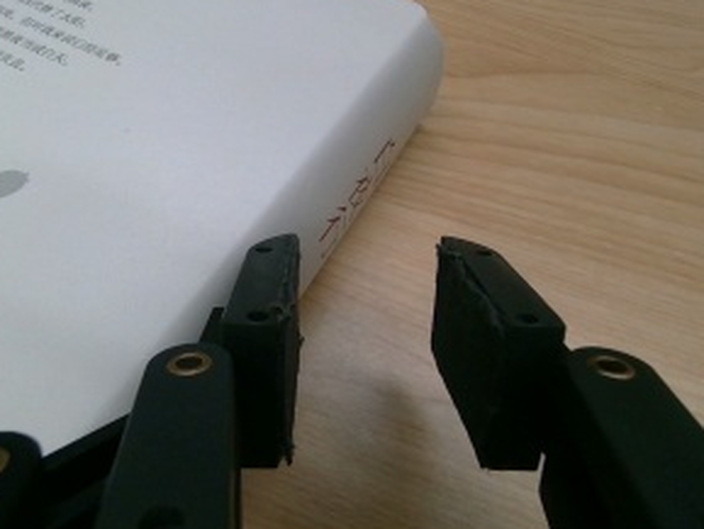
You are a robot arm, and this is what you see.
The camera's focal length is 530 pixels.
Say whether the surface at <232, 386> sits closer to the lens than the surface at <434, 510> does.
yes

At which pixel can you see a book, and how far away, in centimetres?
<52, 154>, 10.1 centimeters

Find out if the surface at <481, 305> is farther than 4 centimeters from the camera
yes

